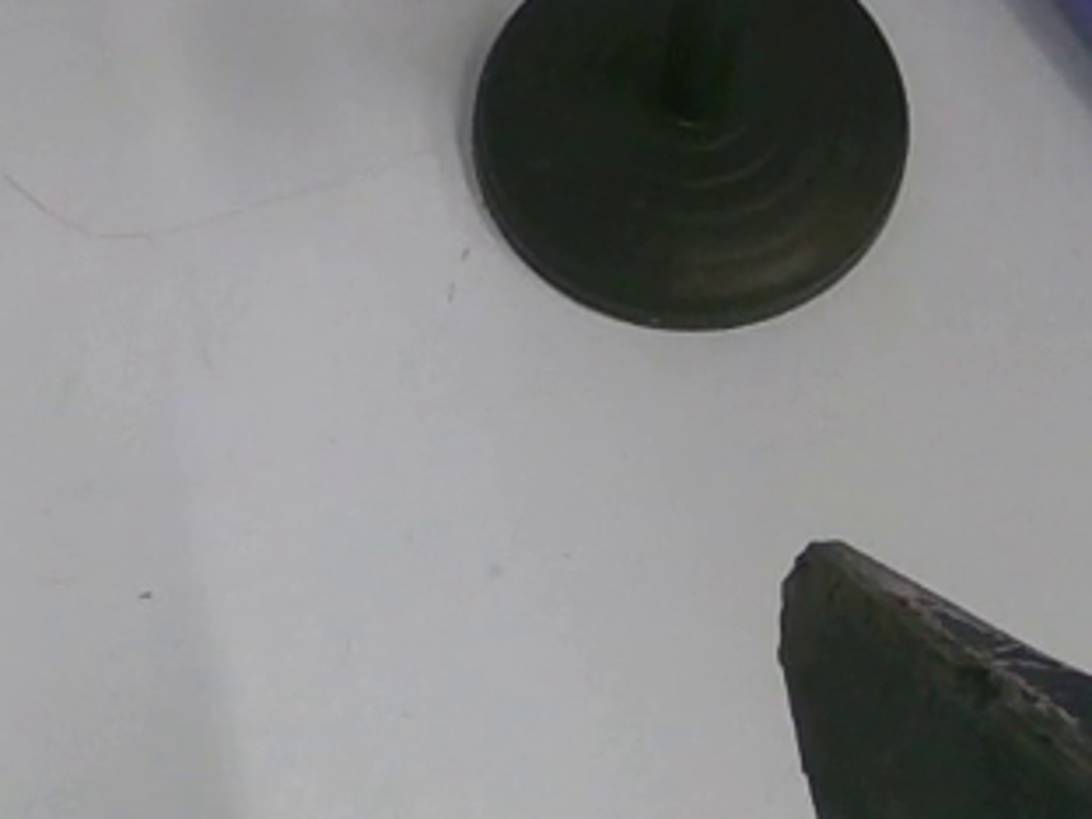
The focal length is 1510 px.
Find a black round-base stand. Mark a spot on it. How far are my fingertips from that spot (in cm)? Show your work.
Where the fingertips would meet: at (338, 583), depth ≈ 14.9 cm
Black round-base stand: at (687, 222), depth ≈ 36.8 cm
Ahead = object depth − fingertip depth = 36.8 − 14.9 = 21.9 cm
Right of the fingertips ≈ 8.3 cm
Down from the fingertips ≈ -6.0 cm
Total distance = √(ahead² + right² + down²) = √(21.9² + 8.3² + (-6.0)²) = 24.2 cm
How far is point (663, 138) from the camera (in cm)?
37.2
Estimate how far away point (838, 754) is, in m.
0.132
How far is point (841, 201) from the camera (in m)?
0.368
